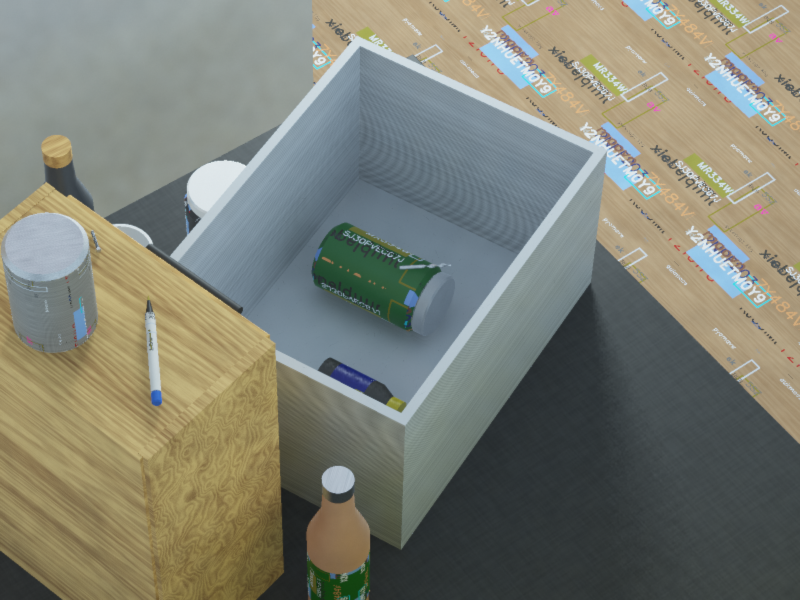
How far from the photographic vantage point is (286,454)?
2.508 meters

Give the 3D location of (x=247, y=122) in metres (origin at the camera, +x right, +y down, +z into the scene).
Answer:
(-0.195, -0.227, 3.215)

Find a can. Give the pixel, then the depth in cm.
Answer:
[50,282], 210.2 cm

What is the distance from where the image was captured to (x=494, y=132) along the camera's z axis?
2.618 meters

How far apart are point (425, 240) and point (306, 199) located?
150 millimetres

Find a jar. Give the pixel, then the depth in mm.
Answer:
(381,280), 2636 mm

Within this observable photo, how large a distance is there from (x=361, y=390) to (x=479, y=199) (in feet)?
0.894

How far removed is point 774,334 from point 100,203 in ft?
3.534

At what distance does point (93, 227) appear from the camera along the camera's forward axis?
227.1 cm

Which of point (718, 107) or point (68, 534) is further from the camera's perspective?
point (718, 107)

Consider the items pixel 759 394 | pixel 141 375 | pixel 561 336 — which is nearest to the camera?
pixel 141 375

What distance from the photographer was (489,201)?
2.708 metres

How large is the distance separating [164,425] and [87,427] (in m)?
0.068

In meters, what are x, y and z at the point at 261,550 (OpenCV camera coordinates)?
(-0.134, 0.242, 2.424)

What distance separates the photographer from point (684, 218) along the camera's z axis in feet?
12.461

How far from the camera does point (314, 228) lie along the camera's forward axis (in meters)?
2.753

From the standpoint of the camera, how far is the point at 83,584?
2.409 metres

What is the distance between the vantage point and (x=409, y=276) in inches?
103.60

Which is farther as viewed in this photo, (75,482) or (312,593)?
(312,593)
